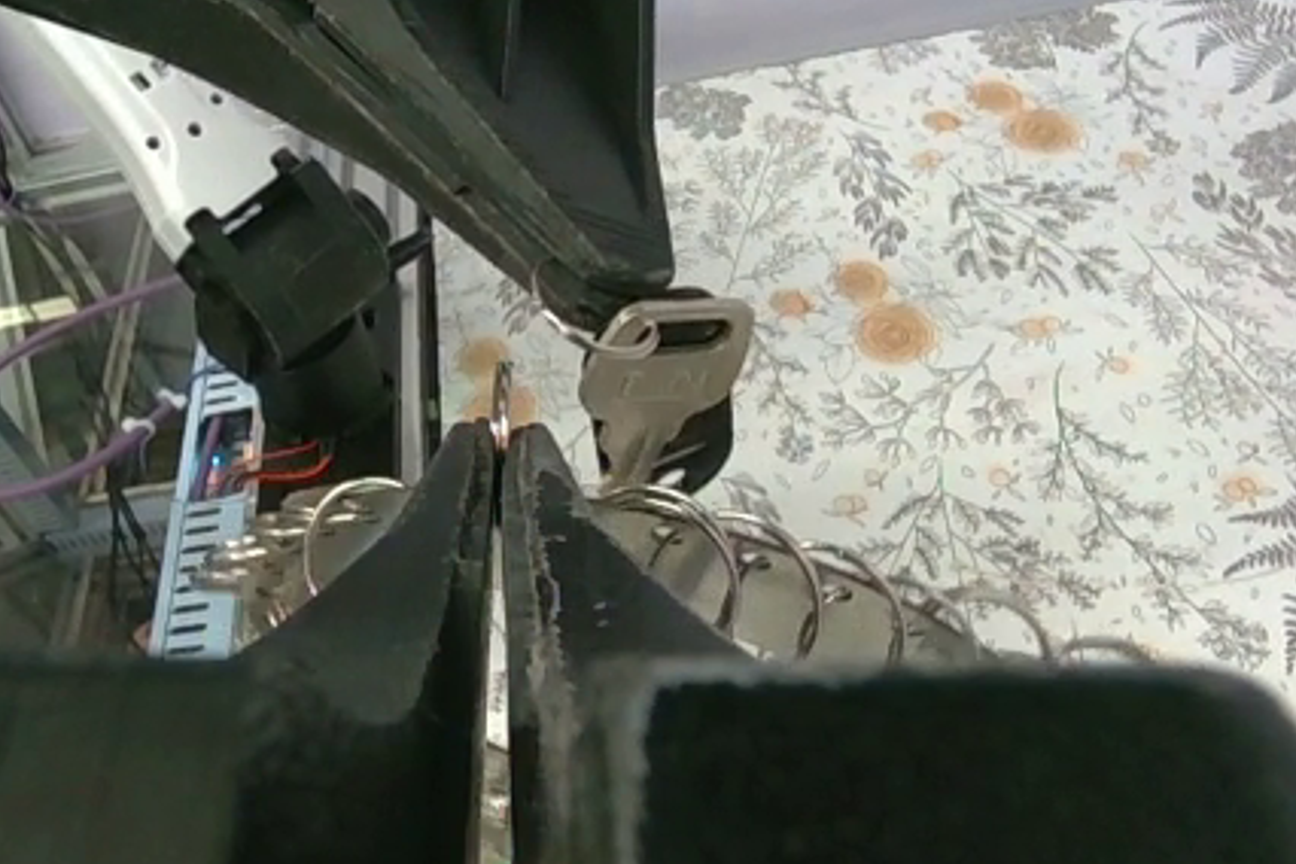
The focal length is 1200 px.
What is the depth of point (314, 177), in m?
0.52
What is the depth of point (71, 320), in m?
0.71
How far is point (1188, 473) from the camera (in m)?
0.51
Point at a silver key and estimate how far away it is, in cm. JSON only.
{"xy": [652, 397], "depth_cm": 16.7}
